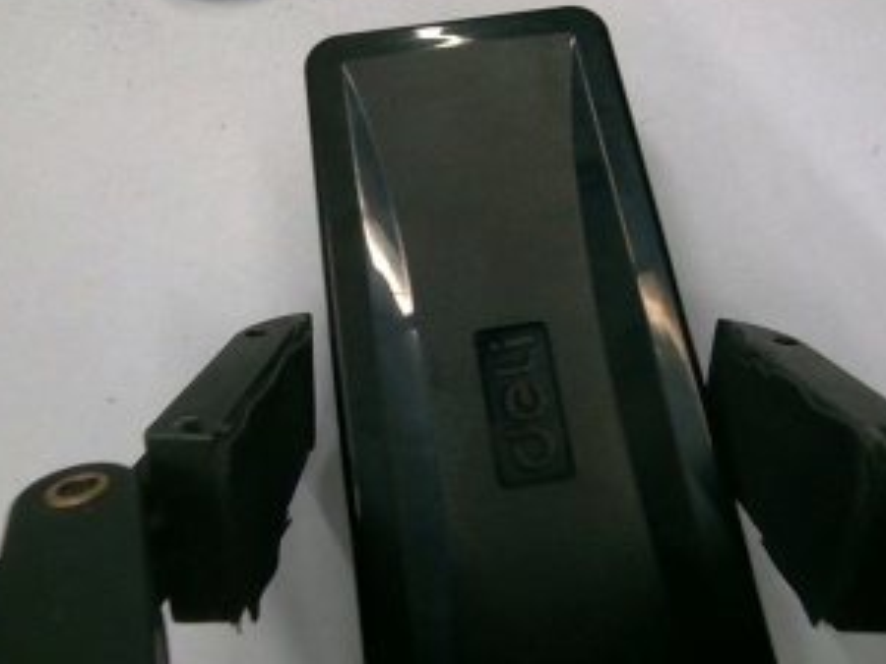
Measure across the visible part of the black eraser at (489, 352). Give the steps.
Real size: about 4.7 cm
Edges: (334, 370), (687, 331)
Size in pixels = sqrt((687 - 334)^2 + (370 - 331)^2) = 355 px
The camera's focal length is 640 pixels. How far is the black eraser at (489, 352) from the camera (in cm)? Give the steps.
Distance = focal length * real size / size in pixels = 640 * 4.7 / 355 = 8.5 cm
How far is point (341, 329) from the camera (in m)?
0.089
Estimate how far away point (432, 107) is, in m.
0.098
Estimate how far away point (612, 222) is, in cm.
9.2
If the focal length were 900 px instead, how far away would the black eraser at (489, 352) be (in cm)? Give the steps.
Distance = focal length * real size / size in pixels = 900 * 4.7 / 355 = 11.9 cm
